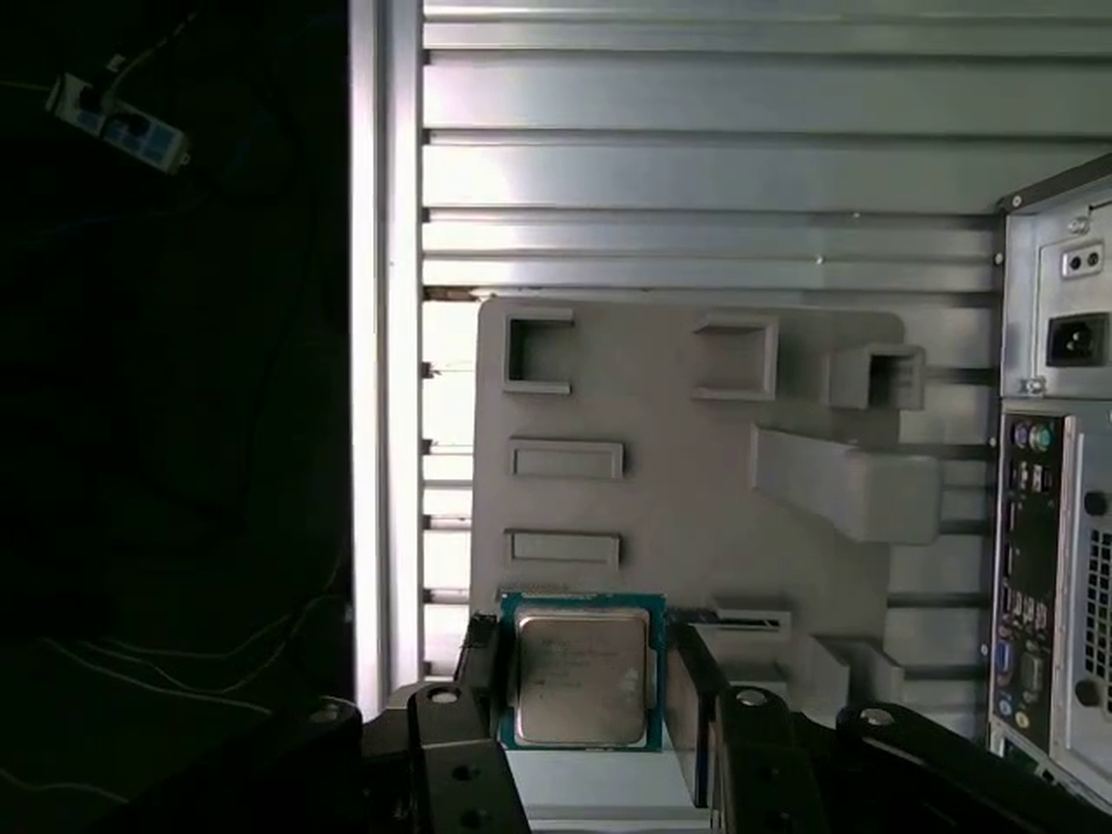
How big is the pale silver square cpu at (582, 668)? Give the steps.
Physical size ≈ 3.2 cm
Edge pixels: (581, 746), (584, 609)
Size in pixels = √((584 − 581)² + (746 − 609)²) = 137 px
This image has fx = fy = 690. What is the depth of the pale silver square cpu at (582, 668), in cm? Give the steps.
Depth = focal length × physical size ÷ size in pixels = 690 × 3.2 ÷ 137 = 16.1 cm
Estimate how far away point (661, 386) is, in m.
0.350
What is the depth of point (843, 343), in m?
0.349
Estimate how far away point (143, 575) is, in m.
1.218
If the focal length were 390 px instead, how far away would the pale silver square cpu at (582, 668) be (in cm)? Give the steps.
Depth = focal length × physical size ÷ size in pixels = 390 × 3.2 ÷ 137 = 9.1 cm
